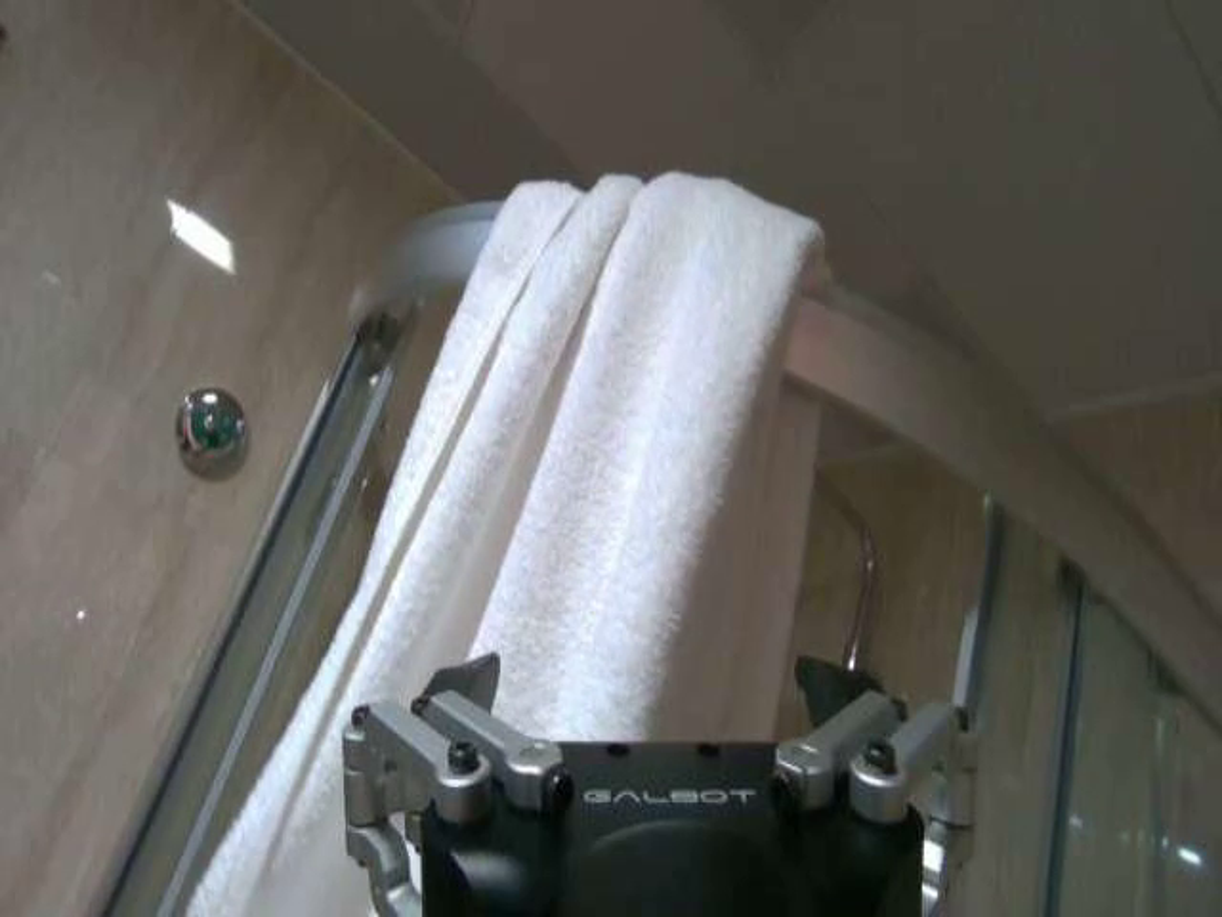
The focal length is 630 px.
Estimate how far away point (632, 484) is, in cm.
33.2
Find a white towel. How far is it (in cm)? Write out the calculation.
Position in the image: (596, 511)
Opposite edges: (384, 513), (777, 690)
Span in the image = √((777 - 384)² + (690 - 513)²) = 431 px
Real span ≈ 22.5 cm
Distance from the camera = focal length · real span / span in the image = 630 · 22.5 / 431 = 32.9 cm
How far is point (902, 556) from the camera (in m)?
1.048
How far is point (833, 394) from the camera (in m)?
0.391
